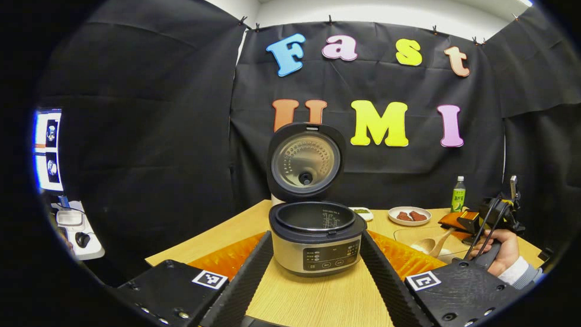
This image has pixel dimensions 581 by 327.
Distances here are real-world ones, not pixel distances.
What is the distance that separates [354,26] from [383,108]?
0.665m

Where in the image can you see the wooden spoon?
(432,245)

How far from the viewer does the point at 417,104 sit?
0.816 metres

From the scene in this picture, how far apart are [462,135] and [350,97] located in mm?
705

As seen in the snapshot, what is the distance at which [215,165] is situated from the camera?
996 mm

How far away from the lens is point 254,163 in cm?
103.7

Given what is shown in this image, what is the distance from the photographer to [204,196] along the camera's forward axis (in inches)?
36.98

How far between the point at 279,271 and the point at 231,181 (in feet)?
2.605

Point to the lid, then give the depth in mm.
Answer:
[306,161], 513 mm

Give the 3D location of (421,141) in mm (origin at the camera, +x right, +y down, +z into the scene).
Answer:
(694, -128, 822)

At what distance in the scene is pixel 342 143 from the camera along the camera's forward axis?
0.487 m

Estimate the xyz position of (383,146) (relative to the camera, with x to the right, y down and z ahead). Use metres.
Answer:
(0.481, -0.097, 0.893)

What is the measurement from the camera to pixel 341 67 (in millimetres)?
908

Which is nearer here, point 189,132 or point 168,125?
point 168,125

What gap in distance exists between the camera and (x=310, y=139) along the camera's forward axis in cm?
48.4

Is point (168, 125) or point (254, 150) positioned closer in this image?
point (168, 125)

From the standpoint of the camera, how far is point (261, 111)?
1.007 metres

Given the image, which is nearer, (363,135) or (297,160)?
(297,160)

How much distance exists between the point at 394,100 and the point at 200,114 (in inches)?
40.91

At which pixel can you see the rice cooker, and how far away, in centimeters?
(316, 237), 33.0 centimeters
